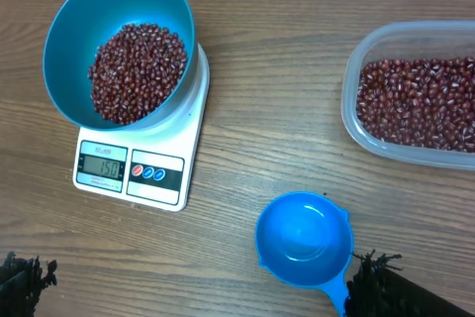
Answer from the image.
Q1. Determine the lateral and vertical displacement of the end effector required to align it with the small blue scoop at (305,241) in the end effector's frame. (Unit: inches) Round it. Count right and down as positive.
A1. 4, 5

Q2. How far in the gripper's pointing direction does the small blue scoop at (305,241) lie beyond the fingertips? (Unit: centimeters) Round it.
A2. 18

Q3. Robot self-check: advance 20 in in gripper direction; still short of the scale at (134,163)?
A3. No

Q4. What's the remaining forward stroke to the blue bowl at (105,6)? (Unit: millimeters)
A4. 324

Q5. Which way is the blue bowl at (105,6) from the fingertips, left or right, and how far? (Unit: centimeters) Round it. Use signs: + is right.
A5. -11

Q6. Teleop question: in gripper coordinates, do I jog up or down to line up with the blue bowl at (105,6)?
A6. up

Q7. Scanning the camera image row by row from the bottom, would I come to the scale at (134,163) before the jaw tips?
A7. No

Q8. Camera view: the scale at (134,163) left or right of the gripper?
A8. left

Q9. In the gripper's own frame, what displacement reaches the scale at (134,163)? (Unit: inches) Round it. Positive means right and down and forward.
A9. -3, 4, 11

